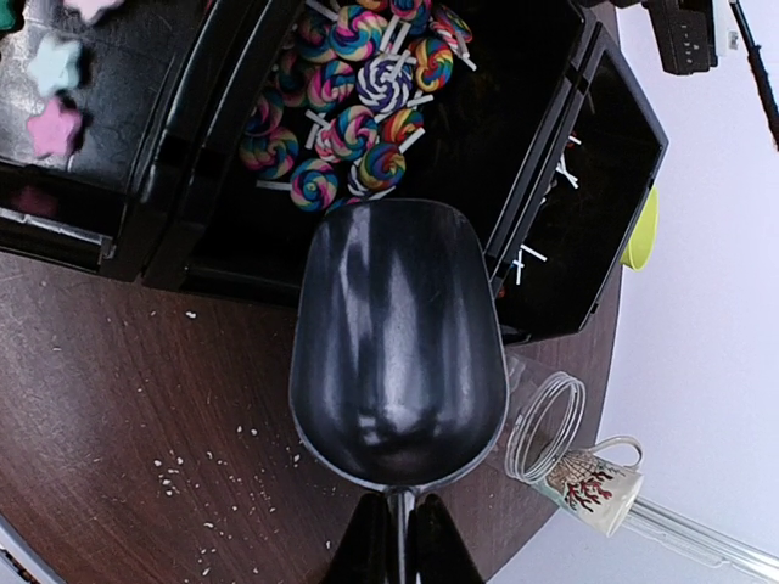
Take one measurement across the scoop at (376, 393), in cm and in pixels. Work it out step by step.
Actual span: about 6.0 cm
Edge pixels: (291, 405), (504, 376)
Span in the image = sqrt((504 - 291)^2 + (405 - 376)^2) = 215 px
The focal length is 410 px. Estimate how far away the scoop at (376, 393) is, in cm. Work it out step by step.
Depth = focal length * actual span / span in the image = 410 * 6.0 / 215 = 11.4 cm
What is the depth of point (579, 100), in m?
0.156
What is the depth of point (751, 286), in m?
0.405
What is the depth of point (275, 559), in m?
0.257
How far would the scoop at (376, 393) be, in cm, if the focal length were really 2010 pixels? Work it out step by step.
Depth = focal length * actual span / span in the image = 2010 * 6.0 / 215 = 56.1 cm
